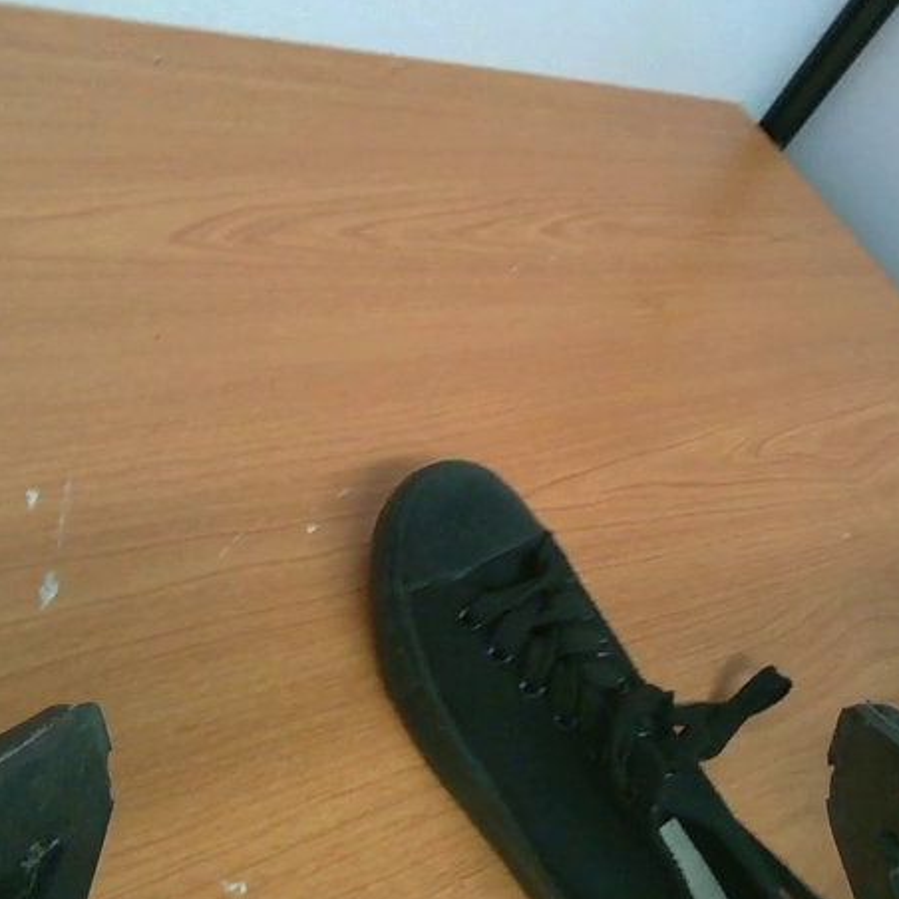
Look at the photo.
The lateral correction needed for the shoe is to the right.
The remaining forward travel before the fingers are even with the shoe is 5.0 inches.
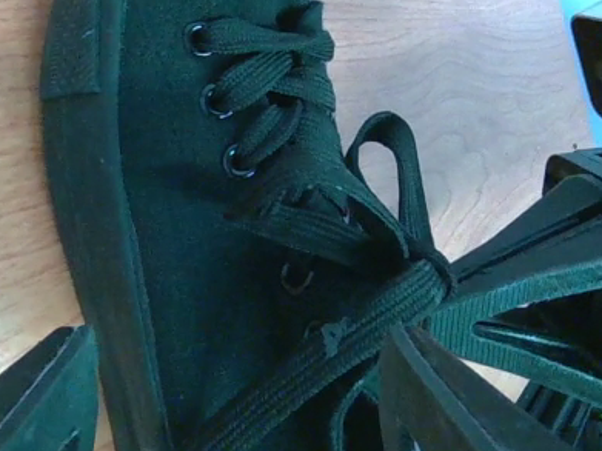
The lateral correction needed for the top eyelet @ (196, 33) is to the left.
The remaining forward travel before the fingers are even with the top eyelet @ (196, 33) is 3.2 inches.
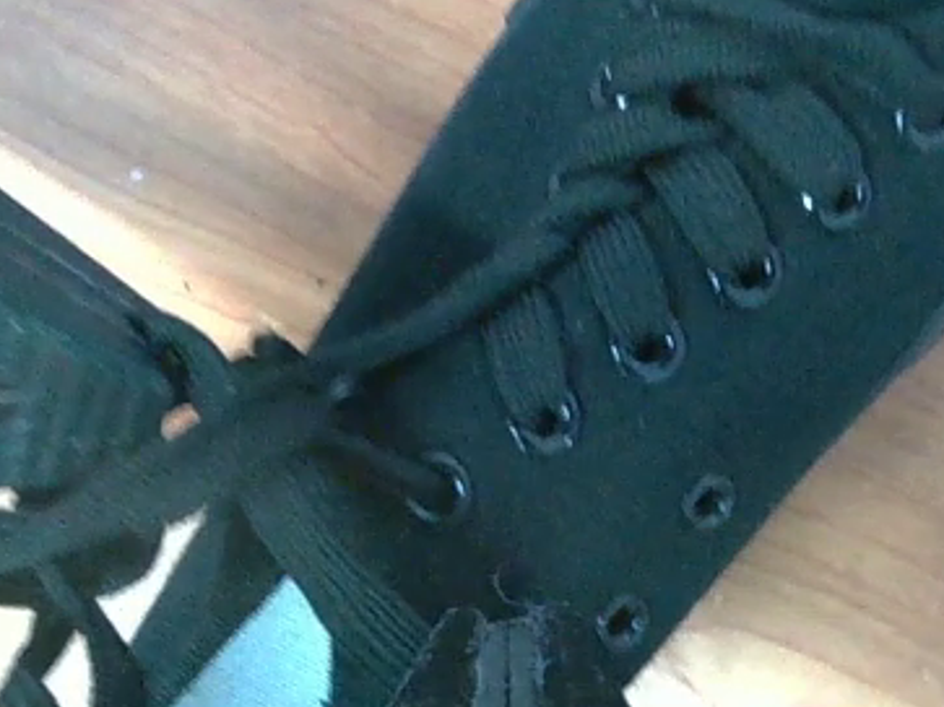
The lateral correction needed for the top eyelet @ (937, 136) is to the right.
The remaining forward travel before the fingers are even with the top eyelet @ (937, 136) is 2.4 inches.
